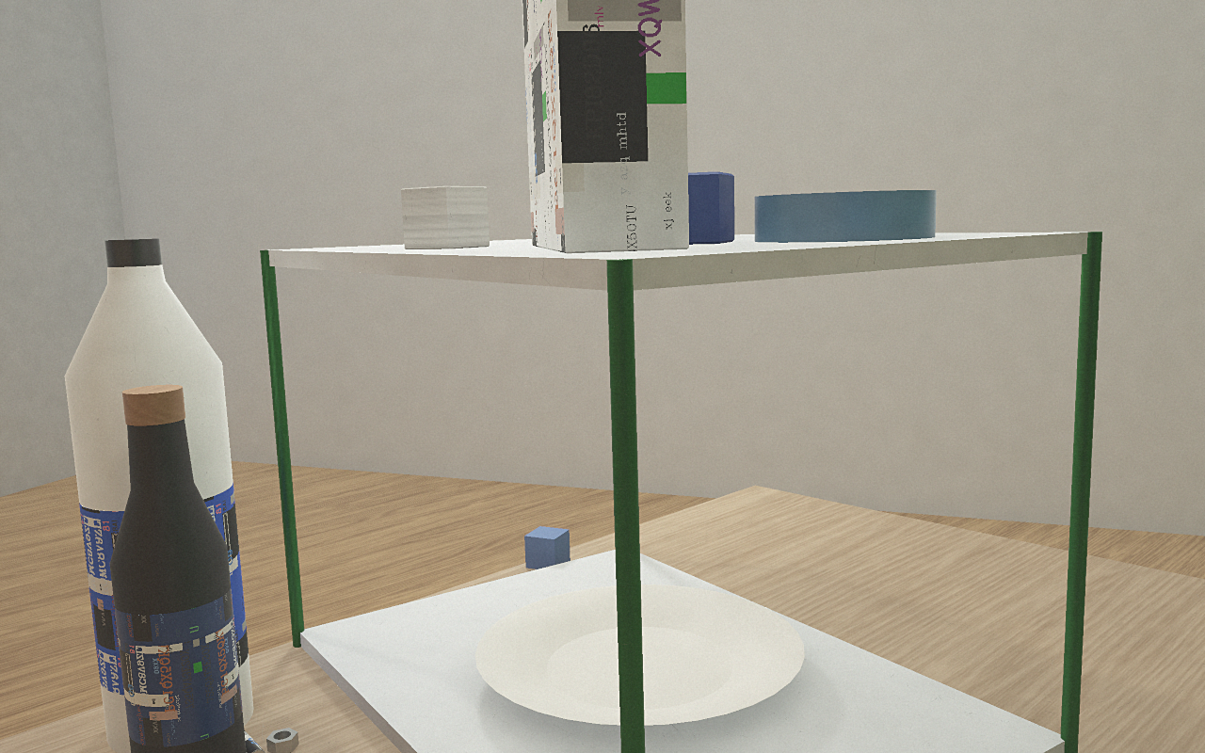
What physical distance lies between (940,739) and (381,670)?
0.37 metres

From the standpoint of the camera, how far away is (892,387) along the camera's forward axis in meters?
3.19

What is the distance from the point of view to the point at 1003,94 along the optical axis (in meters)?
2.94

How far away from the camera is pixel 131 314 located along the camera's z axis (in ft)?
1.90

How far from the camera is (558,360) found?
3.62 metres

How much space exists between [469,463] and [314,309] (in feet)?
2.94

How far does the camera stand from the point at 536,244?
1.869 feet

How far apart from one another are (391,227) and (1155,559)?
277.8cm

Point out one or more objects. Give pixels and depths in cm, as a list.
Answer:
- plate (682, 654): 68.6 cm
- nut (282, 741): 60.0 cm

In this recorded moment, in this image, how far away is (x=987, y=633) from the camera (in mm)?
741

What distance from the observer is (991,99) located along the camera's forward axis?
116.43 inches

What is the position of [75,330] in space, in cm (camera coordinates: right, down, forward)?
(-216.3, -18.8, 407.6)

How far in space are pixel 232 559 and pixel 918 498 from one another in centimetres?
289.8

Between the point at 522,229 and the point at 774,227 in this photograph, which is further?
the point at 522,229

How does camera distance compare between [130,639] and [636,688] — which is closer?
[636,688]

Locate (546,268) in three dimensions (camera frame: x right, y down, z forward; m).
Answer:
(-0.022, -0.043, 0.397)

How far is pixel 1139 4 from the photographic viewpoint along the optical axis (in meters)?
2.78

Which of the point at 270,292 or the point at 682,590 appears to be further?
the point at 682,590
